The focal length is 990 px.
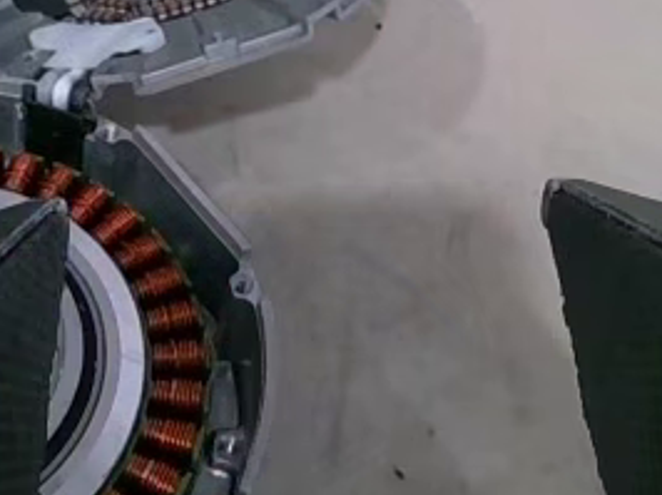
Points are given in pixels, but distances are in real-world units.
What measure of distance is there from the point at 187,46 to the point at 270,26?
0.014 meters

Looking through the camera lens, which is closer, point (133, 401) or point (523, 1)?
point (133, 401)

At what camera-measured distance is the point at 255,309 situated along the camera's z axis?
0.130 meters

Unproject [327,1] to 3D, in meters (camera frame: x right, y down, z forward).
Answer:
(-0.001, -0.041, 0.160)

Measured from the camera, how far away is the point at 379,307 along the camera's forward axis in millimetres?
163

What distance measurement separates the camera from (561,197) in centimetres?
10.9

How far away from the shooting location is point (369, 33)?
19.9 cm

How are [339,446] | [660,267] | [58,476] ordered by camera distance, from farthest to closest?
[339,446], [58,476], [660,267]

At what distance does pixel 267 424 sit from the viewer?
124mm

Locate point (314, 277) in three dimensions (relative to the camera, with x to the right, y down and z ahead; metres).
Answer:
(-0.003, 0.005, 0.164)

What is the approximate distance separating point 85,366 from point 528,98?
0.110 m

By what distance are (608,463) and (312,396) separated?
0.202 ft

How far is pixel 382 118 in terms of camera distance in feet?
0.612

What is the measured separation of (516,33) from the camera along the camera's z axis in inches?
8.10

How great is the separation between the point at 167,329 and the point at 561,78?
10.7cm

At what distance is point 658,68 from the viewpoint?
0.676 ft

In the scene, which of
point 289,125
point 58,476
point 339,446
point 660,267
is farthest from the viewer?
point 289,125

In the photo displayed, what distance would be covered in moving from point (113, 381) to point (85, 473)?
12 millimetres

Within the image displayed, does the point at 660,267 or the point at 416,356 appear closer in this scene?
the point at 660,267

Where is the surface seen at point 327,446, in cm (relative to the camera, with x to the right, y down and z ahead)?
(-0.1, 2.9, 14.8)

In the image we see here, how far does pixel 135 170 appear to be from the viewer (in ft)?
0.469

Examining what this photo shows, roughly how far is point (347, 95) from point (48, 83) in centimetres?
6.6
